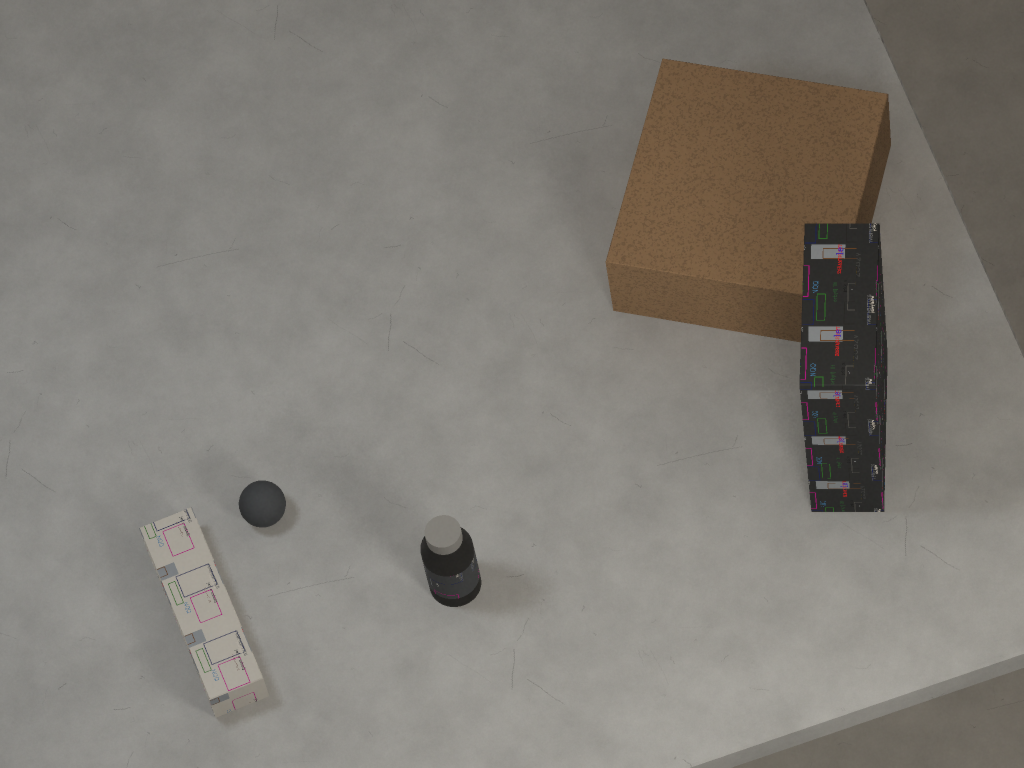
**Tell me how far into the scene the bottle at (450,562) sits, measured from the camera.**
approx. 3.86 m

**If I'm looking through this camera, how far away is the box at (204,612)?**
approx. 3.90 m

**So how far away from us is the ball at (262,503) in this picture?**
approx. 3.95 m

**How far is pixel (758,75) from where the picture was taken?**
approx. 4.05 m

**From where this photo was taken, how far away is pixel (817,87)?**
approx. 4.04 m

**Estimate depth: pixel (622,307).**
approx. 4.04 m

